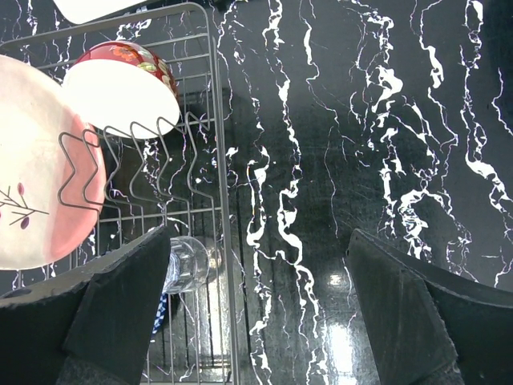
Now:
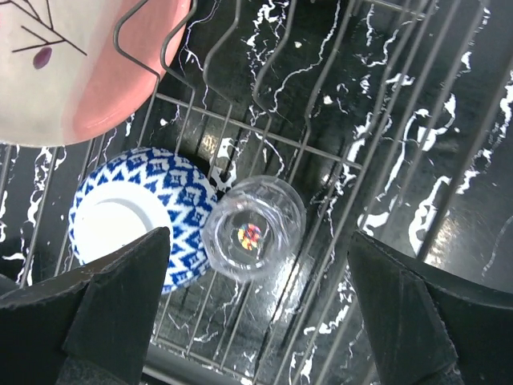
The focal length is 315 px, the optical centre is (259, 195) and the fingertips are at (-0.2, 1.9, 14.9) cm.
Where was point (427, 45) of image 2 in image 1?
[237, 128]
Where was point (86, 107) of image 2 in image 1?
[55, 241]
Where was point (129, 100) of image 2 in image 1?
[82, 229]
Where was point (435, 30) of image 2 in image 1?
[236, 120]
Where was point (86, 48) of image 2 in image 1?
[47, 210]
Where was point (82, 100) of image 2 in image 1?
[52, 238]
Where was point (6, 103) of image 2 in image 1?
[11, 250]
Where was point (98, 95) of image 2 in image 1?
[62, 232]
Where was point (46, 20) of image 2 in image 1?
[22, 205]
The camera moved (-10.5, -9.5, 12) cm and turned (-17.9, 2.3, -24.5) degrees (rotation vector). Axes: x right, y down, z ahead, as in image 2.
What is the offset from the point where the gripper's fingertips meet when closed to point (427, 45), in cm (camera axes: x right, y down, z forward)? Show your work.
Same point in image 1: (237, 128)
Lens distortion: small
With the camera's turn undone = (237, 128) rotated by (17.9, -2.3, 24.5) degrees = (277, 10)
Parallax in x = 277 − 427 = -150 px
Pixels from centre = 277 − 259 = 18 px
Depth = (focal length × move right − pixels from centre × move ahead) ÷ parallax = (315 × (-10.5) − 18 × 12) ÷ (-150) = (-3307.5 − 216) ÷ (-150) = -3523.5 ÷ (-150) = 23.5 cm
Right of the camera ≈ 12.7 cm
Down from the camera ≈ -11.4 cm
Offset = (right, down, depth) − fingertips = (12.7, -11.4, 23.5) − (-0.2, 1.9, 14.9) = (12.9, -13.3, 8.6) cm
Between the fingers? no
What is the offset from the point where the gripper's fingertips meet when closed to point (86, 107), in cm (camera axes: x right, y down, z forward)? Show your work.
Same point in image 1: (55, 241)
Lens distortion: small
With the camera's turn undone = (55, 241) rotated by (17.9, -2.3, 24.5) degrees = (47, 45)
Parallax in y = 45 − 107 = -62 px
Pixels from centre = 45 − 195 = -150 px
Depth = (focal length × move down − pixels from centre × move ahead) ÷ parallax = (315 × (-9.5) − (-150) × 12) ÷ (-62) = (-2992.5 − (-1800)) ÷ (-62) = -1192.5 ÷ (-62) = 19.2 cm
Right of the camera ≈ -10.7 cm
Down from the camera ≈ -5.5 cm
Offset = (right, down, depth) − fingertips = (-10.7, -5.5, 19.2) − (-0.2, 1.9, 14.9) = (-10.5, -7.4, 4.3) cm
Between the fingers? no
